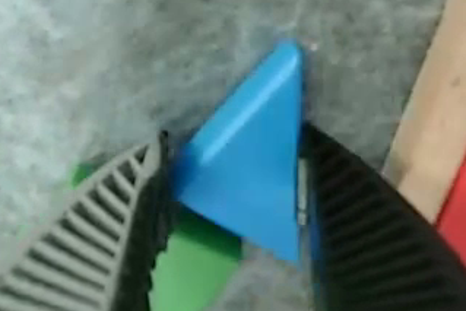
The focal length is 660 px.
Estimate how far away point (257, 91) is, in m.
0.10
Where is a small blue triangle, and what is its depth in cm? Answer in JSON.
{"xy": [235, 171], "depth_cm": 10.6}
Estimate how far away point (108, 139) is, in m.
0.12
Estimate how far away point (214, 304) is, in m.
0.14
